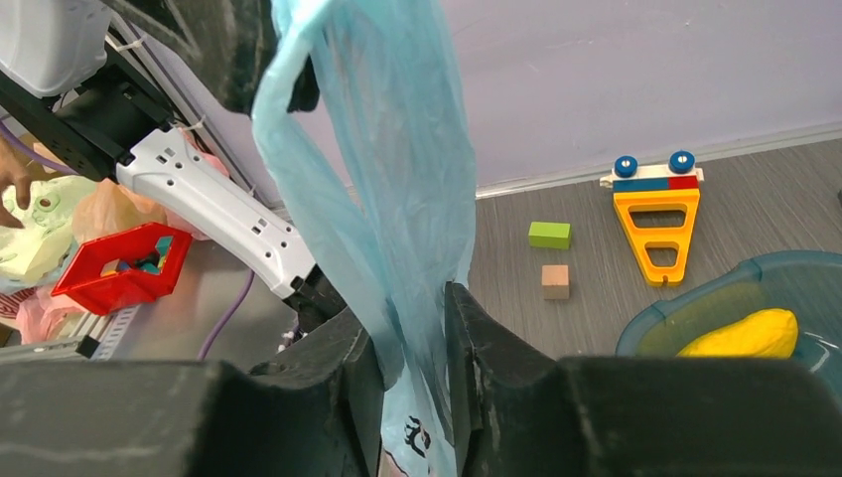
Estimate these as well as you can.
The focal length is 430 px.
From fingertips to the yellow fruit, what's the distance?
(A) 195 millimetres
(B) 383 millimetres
(B)

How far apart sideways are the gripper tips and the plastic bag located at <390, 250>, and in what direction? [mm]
5 millimetres to the left

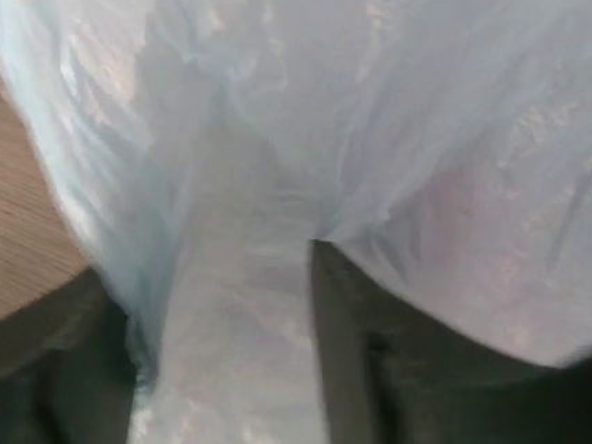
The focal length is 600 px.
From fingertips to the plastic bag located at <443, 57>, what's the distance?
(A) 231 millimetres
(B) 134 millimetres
(B)

